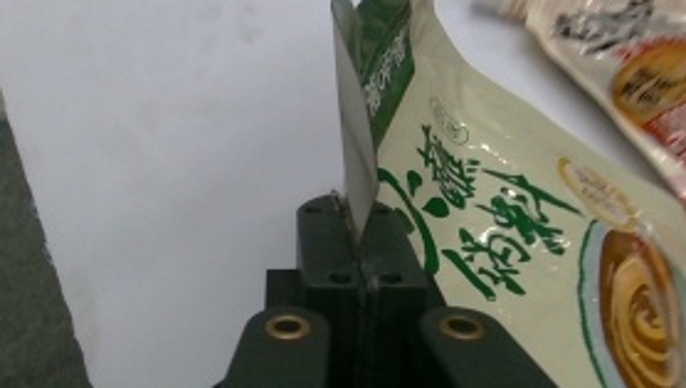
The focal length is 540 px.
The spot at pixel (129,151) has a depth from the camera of 22 centimeters.
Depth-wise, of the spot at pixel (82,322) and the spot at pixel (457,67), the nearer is the spot at pixel (82,322).
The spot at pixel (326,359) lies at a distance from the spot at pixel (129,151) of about 18 centimeters.
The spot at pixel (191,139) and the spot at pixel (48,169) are 6 centimeters apart.
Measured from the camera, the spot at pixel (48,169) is 21 centimeters away.
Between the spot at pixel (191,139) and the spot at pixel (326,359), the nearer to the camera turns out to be the spot at pixel (326,359).
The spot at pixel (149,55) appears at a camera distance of 26 centimeters.
